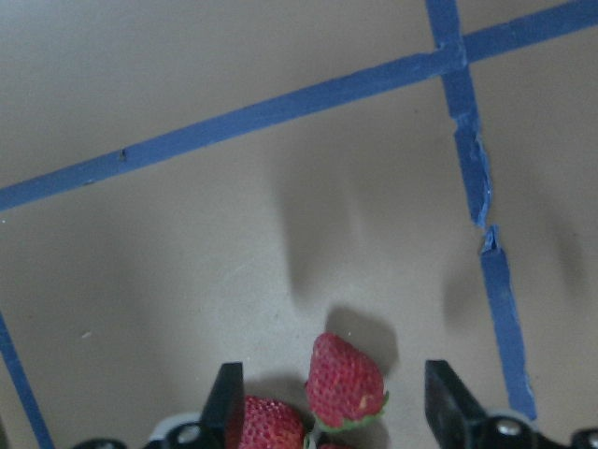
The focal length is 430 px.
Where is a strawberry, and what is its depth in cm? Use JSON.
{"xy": [346, 383], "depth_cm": 16.3}
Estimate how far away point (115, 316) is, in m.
0.204
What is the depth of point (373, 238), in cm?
17.2
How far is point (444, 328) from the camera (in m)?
0.174
